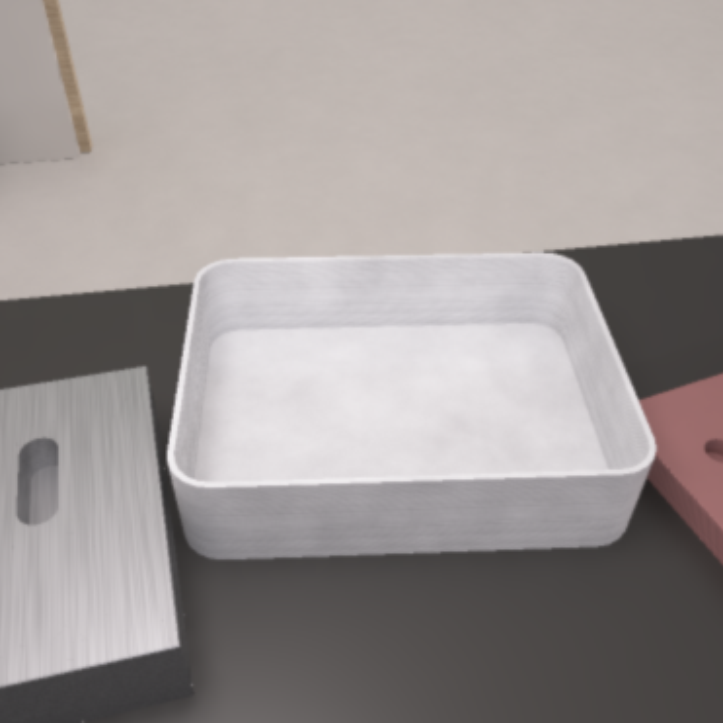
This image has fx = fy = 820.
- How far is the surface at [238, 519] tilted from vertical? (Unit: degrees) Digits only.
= 0
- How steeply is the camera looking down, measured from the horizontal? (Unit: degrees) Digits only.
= 42
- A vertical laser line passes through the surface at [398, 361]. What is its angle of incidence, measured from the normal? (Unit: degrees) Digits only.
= 0
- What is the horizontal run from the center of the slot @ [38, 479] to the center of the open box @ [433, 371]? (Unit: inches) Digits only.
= 7.4
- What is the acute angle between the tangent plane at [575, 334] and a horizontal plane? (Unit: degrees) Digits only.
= 90
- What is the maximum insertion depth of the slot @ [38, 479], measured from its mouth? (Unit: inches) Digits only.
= 0.8
